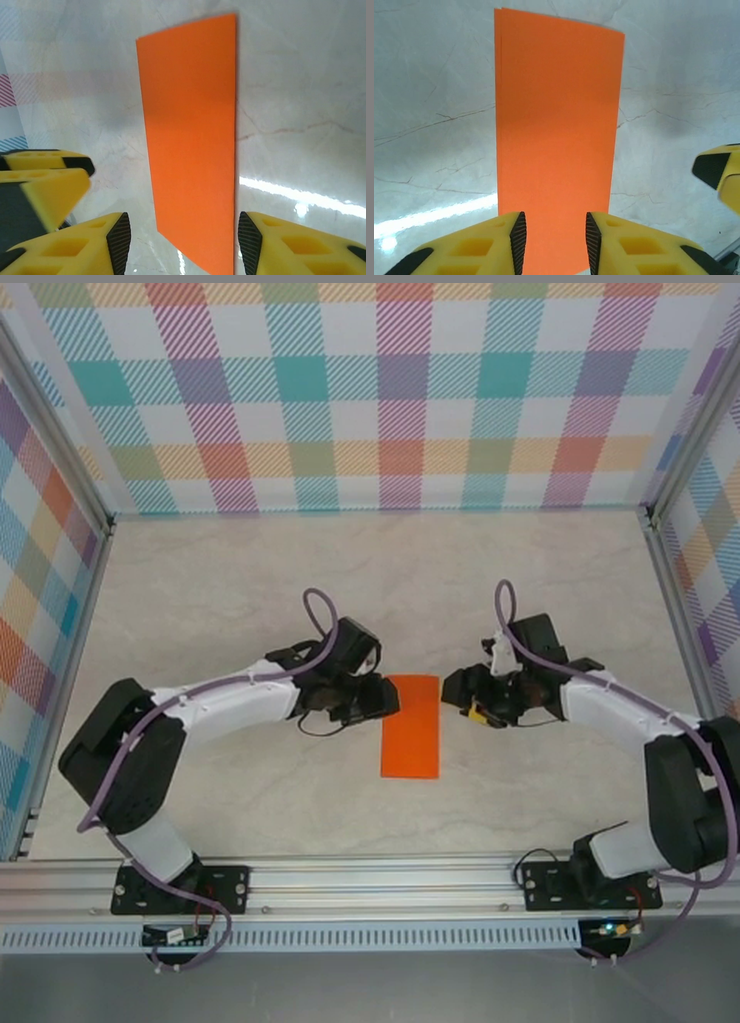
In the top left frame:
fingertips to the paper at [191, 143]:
3 inches
